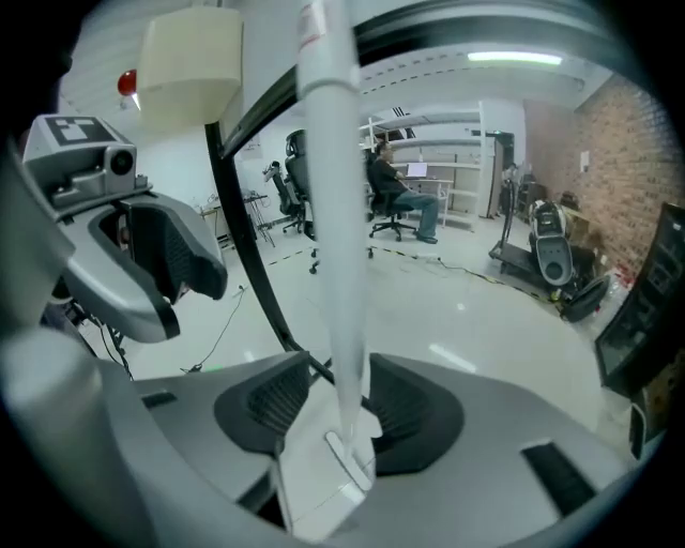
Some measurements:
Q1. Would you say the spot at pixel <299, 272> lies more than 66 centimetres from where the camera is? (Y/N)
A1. Y.

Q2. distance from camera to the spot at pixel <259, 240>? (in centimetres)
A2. 269.9 centimetres.

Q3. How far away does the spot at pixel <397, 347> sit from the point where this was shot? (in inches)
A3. 31.8 inches.

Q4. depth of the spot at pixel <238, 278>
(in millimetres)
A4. 1609 millimetres.

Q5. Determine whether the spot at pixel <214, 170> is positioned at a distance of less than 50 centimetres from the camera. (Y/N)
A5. Y.

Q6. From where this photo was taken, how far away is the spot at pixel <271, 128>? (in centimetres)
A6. 263.6 centimetres.

